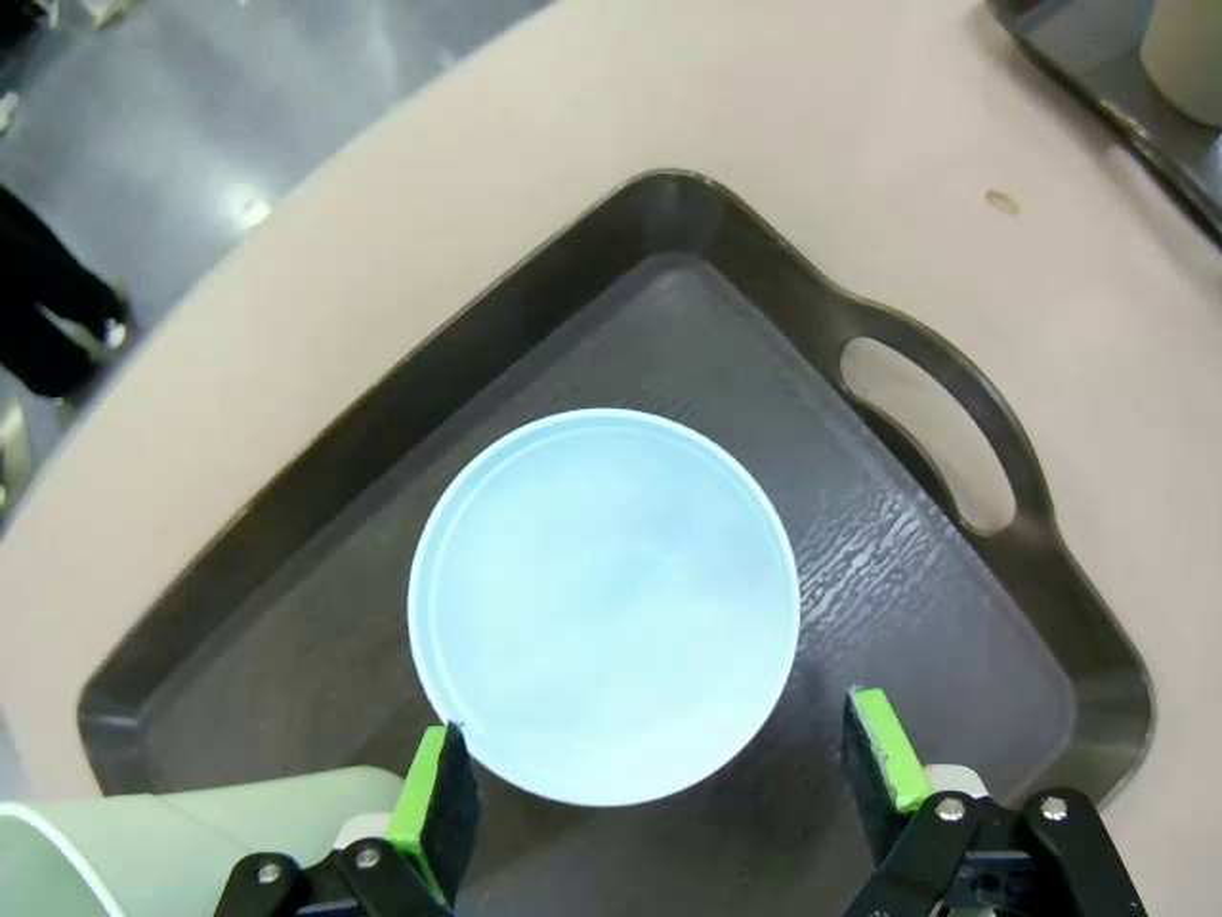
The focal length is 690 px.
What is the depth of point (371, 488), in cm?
27.8
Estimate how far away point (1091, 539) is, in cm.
22.1
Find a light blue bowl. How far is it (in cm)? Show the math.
Location: (604, 583)
Opposite edges: (465, 468), (743, 746)
Size in pixels = sqrt((743 - 465)^2 + (746 - 468)^2) = 393 px
True size ≈ 11.5 cm
Depth = focal length * true size / size in pixels = 690 * 11.5 / 393 = 20.2 cm
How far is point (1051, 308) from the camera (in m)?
0.239
